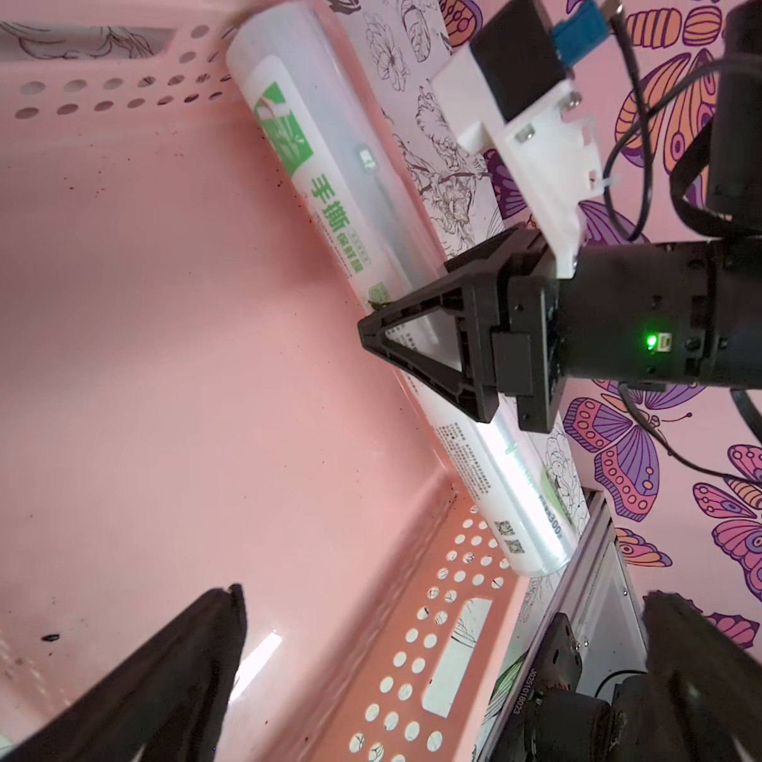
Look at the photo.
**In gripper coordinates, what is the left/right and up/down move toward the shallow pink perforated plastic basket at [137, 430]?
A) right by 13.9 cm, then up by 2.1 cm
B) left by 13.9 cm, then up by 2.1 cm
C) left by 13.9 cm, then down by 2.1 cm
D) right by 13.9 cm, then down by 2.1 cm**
C

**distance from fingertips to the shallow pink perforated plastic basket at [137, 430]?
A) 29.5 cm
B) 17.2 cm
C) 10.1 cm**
B

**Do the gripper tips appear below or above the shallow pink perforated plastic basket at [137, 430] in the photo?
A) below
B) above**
A

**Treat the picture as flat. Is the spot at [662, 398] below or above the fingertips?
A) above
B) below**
A

